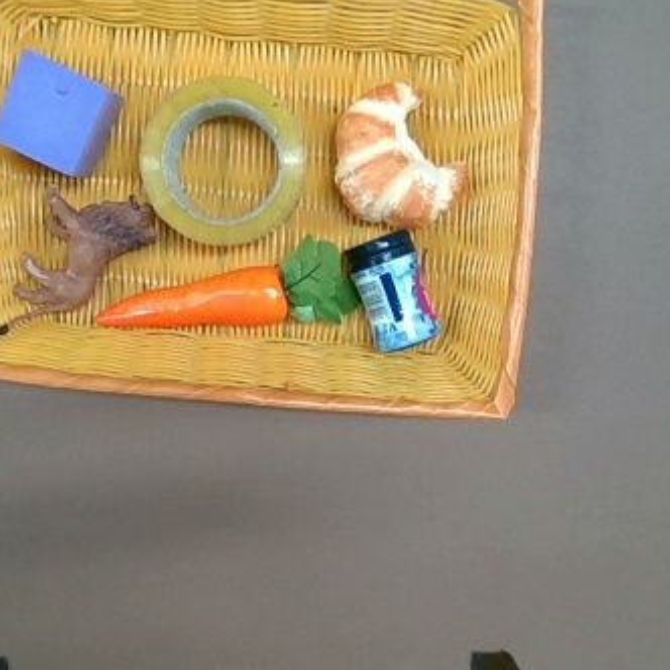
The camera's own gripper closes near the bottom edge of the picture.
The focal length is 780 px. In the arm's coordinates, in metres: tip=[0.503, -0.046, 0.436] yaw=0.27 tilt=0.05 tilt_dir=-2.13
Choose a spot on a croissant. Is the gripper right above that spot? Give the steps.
Croissant: at (386, 182)
Where the gripper would land: (293, 388)
Error right in the picture: about 0.064 m
Error up in the picture: about 0.139 m
Picture right, in the arm's axes = (cos(yaw), sin(yaw)) = (cos(0.27), sin(0.27)) = (0.964, 0.267)
Picture up, in the arm's axes = (-sin(yaw), cos(yaw)) = (-0.267, 0.964)
Move = error right * picture right + error up * picture up = 0.064 * (0.964, 0.267) + 0.139 * (-0.267, 0.964) = (0.025, 0.151) m
Target = tip + move = (0.503, -0.046) + (0.025, 0.151) = (0.528, 0.105) m
Distance to move = sqrt(0.025^2 + 0.151^2) = 0.153 m
Lined up (within 0.02 m)? 0.153 >= 0.02, so no
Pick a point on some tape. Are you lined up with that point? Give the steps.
Tape: at (212, 97)
Where the gripper would land: (293, 388)
Error right in the picture: about -0.054 m
Error up in the picture: about 0.196 m
Picture right, in the arm's axes = (cos(yaw), sin(yaw)) = (cos(0.27), sin(0.27)) = (0.964, 0.267)
Picture up, in the arm's axes = (-sin(yaw), cos(yaw)) = (-0.267, 0.964)
Move = error right * picture right + error up * picture up = -0.054 * (0.964, 0.267) + 0.196 * (-0.267, 0.964) = (-0.104, 0.175) m
Target = tip + move = (0.503, -0.046) + (-0.104, 0.175) = (0.399, 0.129) m
Distance to move = sqrt((-0.104)^2 + 0.175^2) = 0.204 m
Lined up (within 0.02 m)? 0.204 >= 0.02, so no
